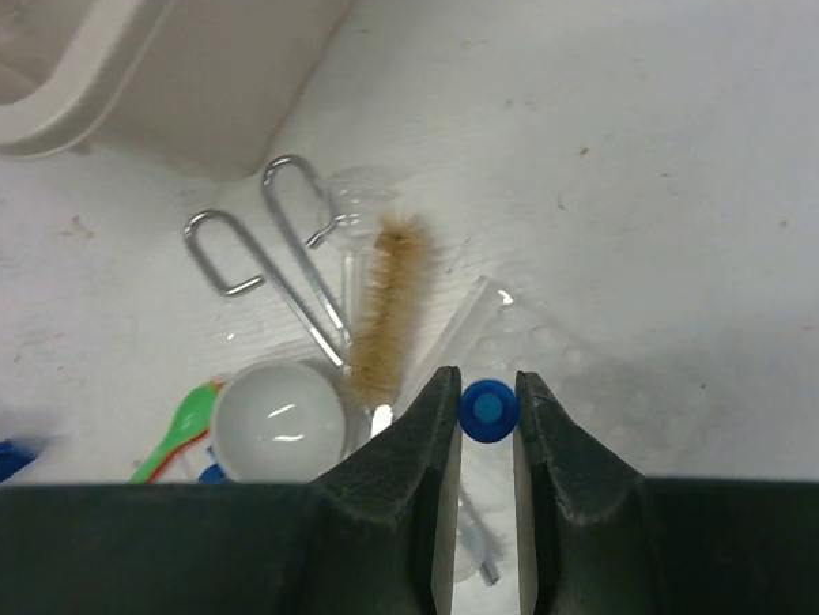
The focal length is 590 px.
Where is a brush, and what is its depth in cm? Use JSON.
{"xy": [381, 340], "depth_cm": 28.6}
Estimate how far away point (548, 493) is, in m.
0.075
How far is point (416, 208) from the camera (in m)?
0.304
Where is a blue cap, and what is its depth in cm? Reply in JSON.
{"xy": [489, 404], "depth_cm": 12.4}
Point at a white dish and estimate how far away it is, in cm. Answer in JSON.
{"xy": [276, 412], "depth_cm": 28.6}
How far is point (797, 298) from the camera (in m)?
0.294
